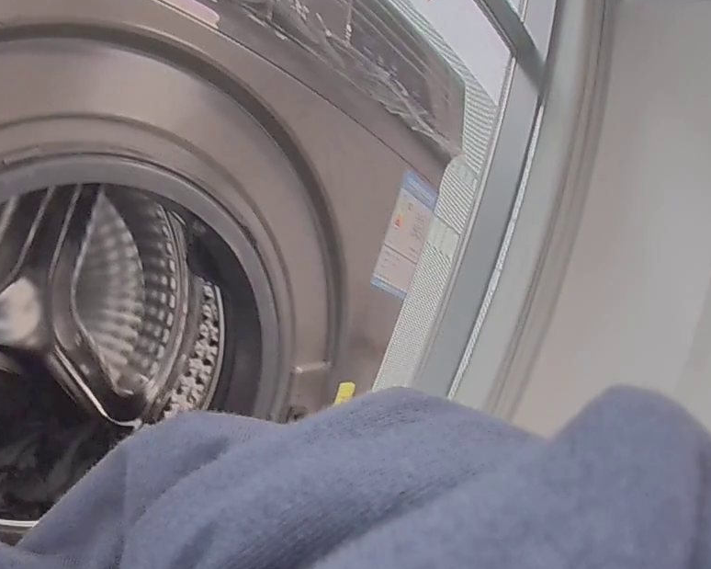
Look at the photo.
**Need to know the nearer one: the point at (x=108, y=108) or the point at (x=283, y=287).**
point at (x=108, y=108)

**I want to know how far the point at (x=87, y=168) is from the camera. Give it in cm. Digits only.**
24.7

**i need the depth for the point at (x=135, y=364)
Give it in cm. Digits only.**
58.8

